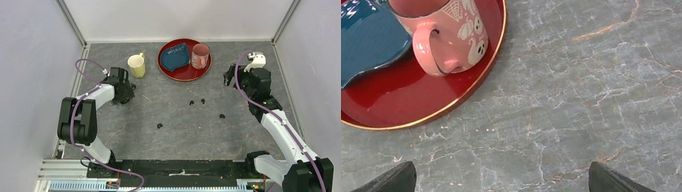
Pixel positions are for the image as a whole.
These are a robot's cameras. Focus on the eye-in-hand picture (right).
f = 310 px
How far left or right should I steer the arm to line up with the blue dish at (355, 43)?
(A) left 21.8 cm
(B) right 21.8 cm
-> (A)
Must the jaws be moved left so they line up with the pink mug at (436, 12)?
(A) No
(B) Yes
-> (B)
Along the gripper's axis, how far is the blue dish at (355, 43) ahead of the jaws?
(A) 47.2 cm
(B) 30.5 cm
-> (B)
Robot self-check: advance 10 cm in gripper direction; still short of the pink mug at (436, 12)?
(A) No
(B) Yes
-> (B)
